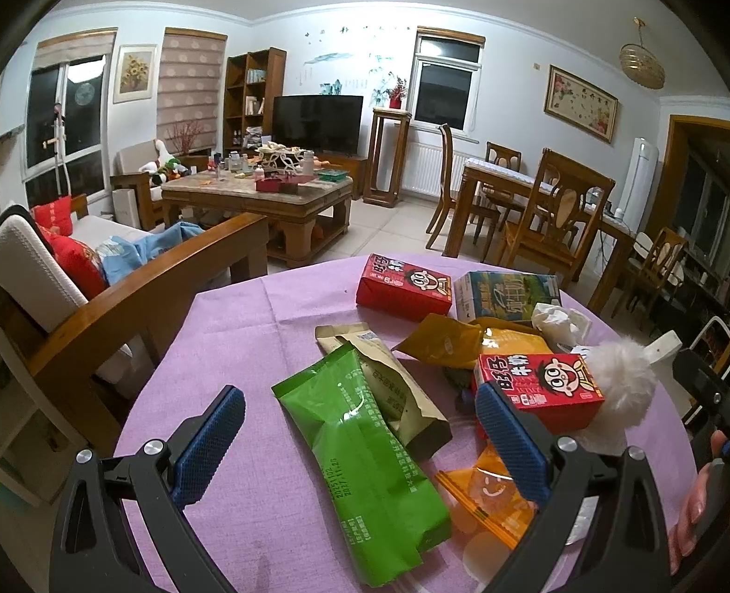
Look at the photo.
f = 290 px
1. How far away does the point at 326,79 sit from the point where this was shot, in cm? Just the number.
304.5
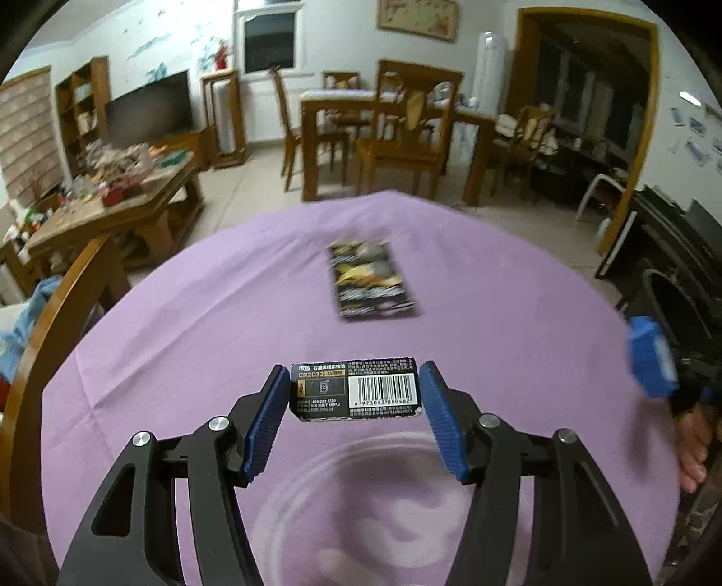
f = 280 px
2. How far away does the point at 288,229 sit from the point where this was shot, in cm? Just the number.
28.2
